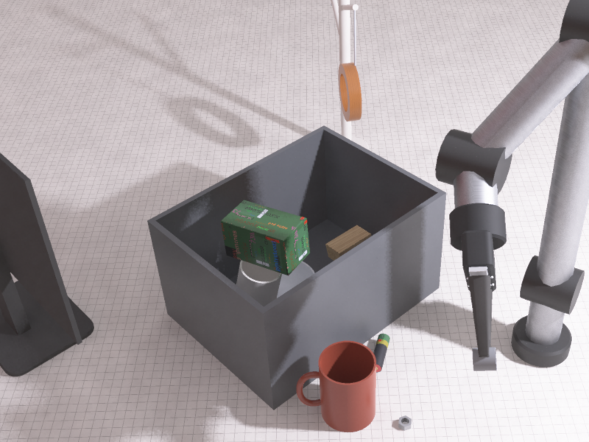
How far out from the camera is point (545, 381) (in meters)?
1.329

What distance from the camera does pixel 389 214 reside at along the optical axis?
4.944 ft

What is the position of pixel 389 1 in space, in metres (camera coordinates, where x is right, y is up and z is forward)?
(0.285, 0.662, 2.471)

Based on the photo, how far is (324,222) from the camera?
1671 mm

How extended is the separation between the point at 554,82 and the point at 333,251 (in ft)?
1.754

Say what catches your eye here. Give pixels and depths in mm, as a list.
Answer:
- battery (381, 350): 1373 mm
- block (346, 241): 1429 mm

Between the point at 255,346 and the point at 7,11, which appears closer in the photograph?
the point at 255,346

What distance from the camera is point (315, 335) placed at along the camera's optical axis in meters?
1.297

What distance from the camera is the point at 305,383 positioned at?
1.344 meters

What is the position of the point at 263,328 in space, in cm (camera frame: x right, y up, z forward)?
(-4.6, -15.6, 119.8)

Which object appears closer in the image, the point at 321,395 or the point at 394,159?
the point at 321,395

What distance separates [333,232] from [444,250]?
0.221m

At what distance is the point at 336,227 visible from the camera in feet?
5.428

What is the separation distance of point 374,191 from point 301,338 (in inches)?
14.18

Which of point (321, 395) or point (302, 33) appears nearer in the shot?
point (321, 395)

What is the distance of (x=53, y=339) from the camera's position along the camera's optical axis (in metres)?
1.448

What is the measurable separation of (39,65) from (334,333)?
4.478ft

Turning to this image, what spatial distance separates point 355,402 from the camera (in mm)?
1229
